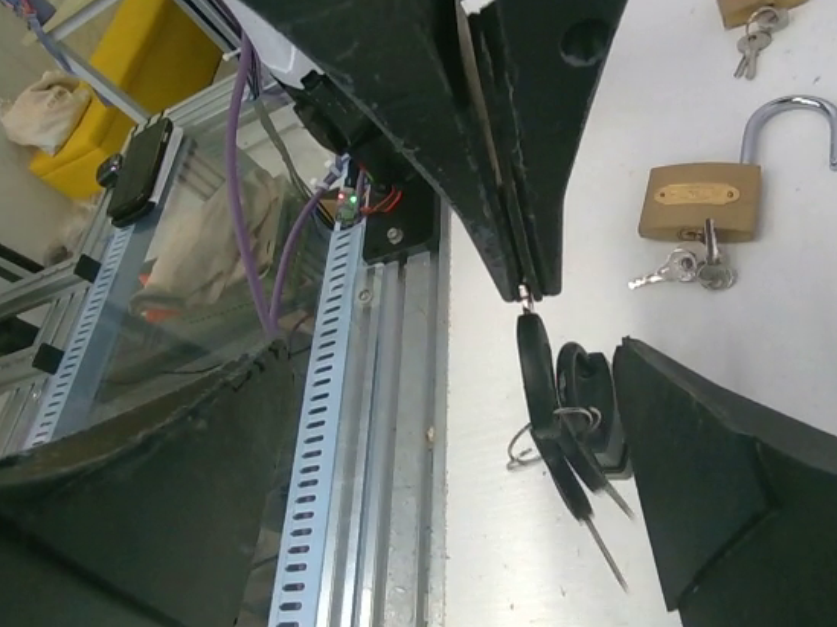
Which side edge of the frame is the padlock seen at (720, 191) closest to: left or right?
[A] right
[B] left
A

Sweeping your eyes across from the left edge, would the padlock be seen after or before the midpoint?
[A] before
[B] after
B

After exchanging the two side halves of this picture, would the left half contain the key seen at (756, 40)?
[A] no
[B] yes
B

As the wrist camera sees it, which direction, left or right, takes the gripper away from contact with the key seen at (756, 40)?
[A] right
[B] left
B

